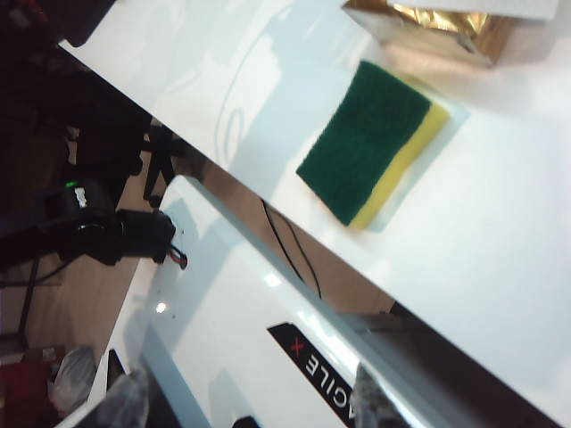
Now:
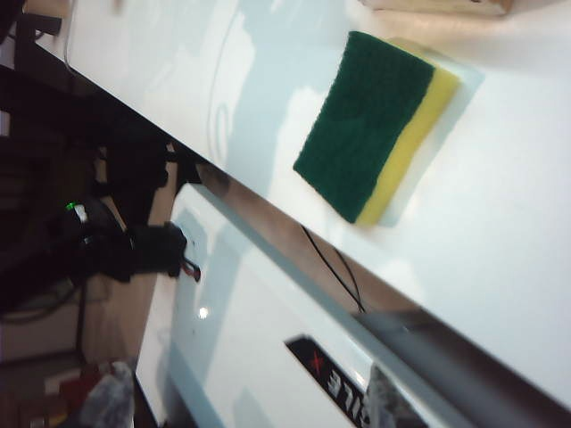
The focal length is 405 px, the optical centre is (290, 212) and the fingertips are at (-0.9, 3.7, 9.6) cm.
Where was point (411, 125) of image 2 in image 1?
[406, 146]
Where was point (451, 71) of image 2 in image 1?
[443, 106]
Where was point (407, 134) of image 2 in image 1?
[402, 154]
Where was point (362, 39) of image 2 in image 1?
[371, 69]
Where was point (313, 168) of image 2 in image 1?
[315, 174]
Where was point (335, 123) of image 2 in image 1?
[339, 137]
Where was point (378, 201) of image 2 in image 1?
[370, 209]
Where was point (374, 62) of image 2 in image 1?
[379, 90]
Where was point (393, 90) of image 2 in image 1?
[394, 116]
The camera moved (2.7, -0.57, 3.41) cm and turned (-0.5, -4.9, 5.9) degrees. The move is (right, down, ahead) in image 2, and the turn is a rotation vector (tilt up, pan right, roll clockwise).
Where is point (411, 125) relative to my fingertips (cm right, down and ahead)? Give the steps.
Match in image 1: (406, 146)
Lens distortion: small
With the camera's turn undone = (406, 146) rotated by (0.5, 4.9, -5.9) degrees = (437, 127)
Parallax in x = 437 - 411 = 26 px
Pixels from centre = 437 - 290 = 147 px
Depth = (focal length * move right - pixels from centre * move ahead) / parallax = (405 * 2.7 - 147 * 3.41) / 26 = (1093.5 - 501.27) / 26 = 592.23 / 26 = 22.8 cm
Right of the camera = (x - centre x) * depth / focal length = (411 - 290) * 22.8 / 405 = 6.8 cm
Down from the camera = (y - centre y) * depth / focal length = (125 - 212) * 22.8 / 405 = -4.9 cm
From the fingertips = (right, down, depth) - fingertips = (6.8, -4.9, 22.8) - (-0.9, 3.7, 9.6) = (7.7, -8.6, 13.2) cm
Between the fingers? no
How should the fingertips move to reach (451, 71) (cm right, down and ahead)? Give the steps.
Match in image 1: (443, 106)
Lens distortion: small
With the camera's turn undone = (443, 106) rotated by (0.5, 4.9, -5.9) degrees = (472, 81)
Parallax in x = 472 - 451 = 21 px
Pixels from centre = 472 - 290 = 182 px
Depth = (focal length * move right - pixels from centre * move ahead) / parallax = (405 * 2.7 - 182 * 3.41) / 21 = (1093.5 - 620.62) / 21 = 472.88 / 21 = 22.5 cm
Right of the camera = (x - centre x) * depth / focal length = (451 - 290) * 22.5 / 405 = 8.9 cm
Down from the camera = (y - centre y) * depth / focal length = (71 - 212) * 22.5 / 405 = -7.8 cm
From the fingertips = (right, down, depth) - fingertips = (8.9, -7.8, 22.5) - (-0.9, 3.7, 9.6) = (9.8, -11.5, 12.9) cm
Between the fingers? no
